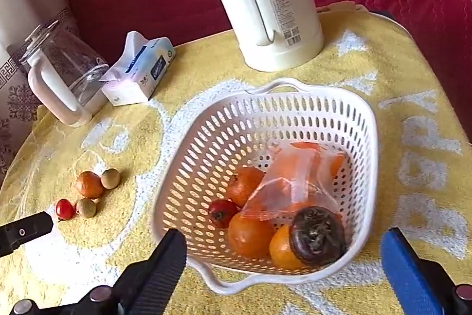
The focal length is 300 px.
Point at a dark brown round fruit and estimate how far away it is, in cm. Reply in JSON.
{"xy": [317, 240], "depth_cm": 18.8}
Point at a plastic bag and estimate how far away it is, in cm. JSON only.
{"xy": [301, 175], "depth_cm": 22.8}
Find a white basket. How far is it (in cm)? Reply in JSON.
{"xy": [234, 133], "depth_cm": 29.7}
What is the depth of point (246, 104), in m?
0.28
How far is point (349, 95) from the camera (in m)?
0.24
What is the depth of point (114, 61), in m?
1.03
